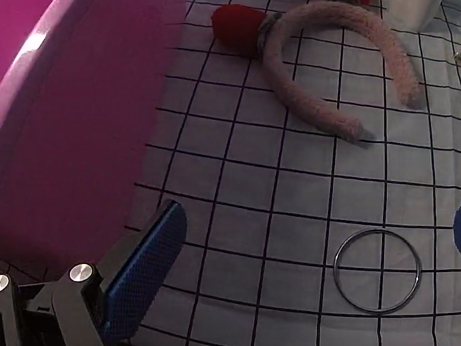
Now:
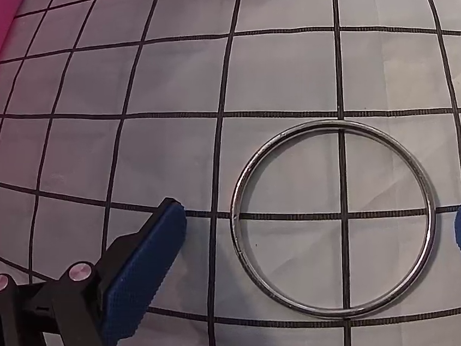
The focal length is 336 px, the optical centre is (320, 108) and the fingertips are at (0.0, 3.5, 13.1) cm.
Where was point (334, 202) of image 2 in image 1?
[378, 264]
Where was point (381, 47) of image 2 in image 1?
[405, 192]
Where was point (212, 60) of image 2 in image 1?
[322, 189]
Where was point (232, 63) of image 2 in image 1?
[334, 194]
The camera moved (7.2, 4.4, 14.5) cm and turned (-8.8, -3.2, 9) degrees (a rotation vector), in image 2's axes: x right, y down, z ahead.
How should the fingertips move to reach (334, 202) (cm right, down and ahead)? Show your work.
Match in image 1: (378, 264)
Lens distortion: too large to triangulate
Estimated depth ≈ 11.6 cm
Right of the camera = (x - centre x) × depth / focal length = (334 - 320) × 11.6 / 336 = 0.5 cm
Down from the camera = (y - centre y) × depth / focal length = (202 - 108) × 11.6 / 336 = 3.2 cm
From the fingertips = (right, down, depth) - fingertips = (0.5, 3.2, 11.6) - (0.0, 3.5, 13.1) = (0.5, -0.3, -1.5) cm
Between the fingers? yes
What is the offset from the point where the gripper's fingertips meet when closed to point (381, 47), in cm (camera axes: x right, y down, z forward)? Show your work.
Match in image 1: (405, 192)
Lens distortion: too large to triangulate
Estimated depth ≈ 14.3 cm
Right of the camera = (x - centre x) × depth / focal length = (381 - 320) × 14.3 / 336 = 2.6 cm
Down from the camera = (y - centre y) × depth / focal length = (47 - 108) × 14.3 / 336 = -2.6 cm
From the fingertips = (right, down, depth) - fingertips = (2.6, -2.6, 14.3) - (0.0, 3.5, 13.1) = (2.6, -6.1, 1.2) cm
Between the fingers? no
